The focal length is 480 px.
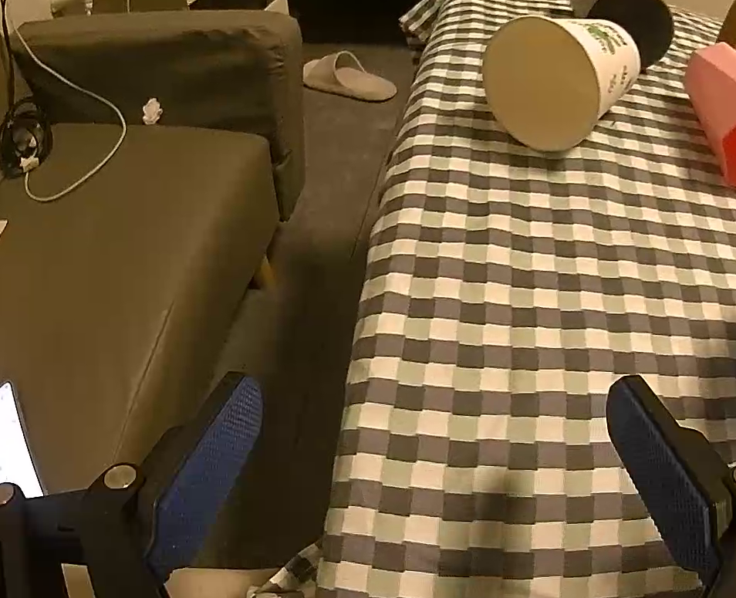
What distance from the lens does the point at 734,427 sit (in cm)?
13.9

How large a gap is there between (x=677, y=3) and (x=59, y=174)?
1405 mm

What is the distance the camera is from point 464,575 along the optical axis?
12.7 centimetres

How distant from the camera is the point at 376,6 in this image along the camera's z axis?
132.4cm

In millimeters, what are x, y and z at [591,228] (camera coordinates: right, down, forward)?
(102, -31, 199)

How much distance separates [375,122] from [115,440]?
91.3 centimetres

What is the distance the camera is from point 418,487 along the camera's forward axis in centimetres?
14.5

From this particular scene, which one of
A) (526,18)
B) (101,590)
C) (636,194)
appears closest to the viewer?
(101,590)

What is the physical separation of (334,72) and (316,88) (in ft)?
0.213

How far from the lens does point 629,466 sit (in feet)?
0.298

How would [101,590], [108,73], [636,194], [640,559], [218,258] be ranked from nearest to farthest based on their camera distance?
1. [101,590]
2. [640,559]
3. [636,194]
4. [218,258]
5. [108,73]

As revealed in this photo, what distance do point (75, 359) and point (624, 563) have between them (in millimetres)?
482

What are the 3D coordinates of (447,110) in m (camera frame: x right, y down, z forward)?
(0.044, -0.108, 0.255)

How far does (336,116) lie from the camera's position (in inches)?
42.79

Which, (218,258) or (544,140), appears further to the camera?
(218,258)

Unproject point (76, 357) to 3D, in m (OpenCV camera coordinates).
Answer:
(-0.300, 0.066, 0.419)

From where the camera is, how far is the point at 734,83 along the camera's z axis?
0.610 ft

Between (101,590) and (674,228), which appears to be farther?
(674,228)

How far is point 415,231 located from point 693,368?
0.436 feet

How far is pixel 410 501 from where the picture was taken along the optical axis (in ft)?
0.467

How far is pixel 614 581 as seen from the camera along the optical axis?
0.119 meters

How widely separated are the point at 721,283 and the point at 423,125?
177 mm

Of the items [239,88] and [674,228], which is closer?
[674,228]
